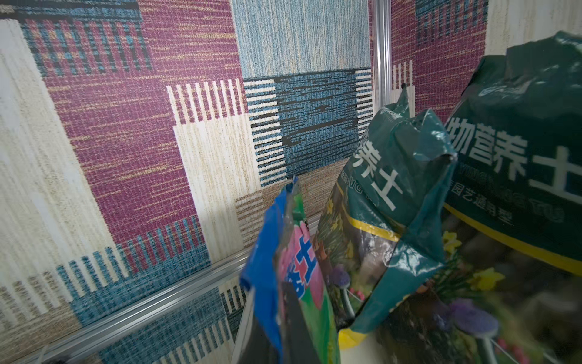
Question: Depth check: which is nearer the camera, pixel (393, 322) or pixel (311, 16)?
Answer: Pixel (393, 322).

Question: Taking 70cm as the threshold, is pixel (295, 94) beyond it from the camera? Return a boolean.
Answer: False

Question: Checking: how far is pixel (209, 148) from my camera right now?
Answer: Approx. 36.3cm.

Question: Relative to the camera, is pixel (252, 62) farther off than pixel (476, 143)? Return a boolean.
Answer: True

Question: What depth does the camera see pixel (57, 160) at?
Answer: Approx. 27.7cm.

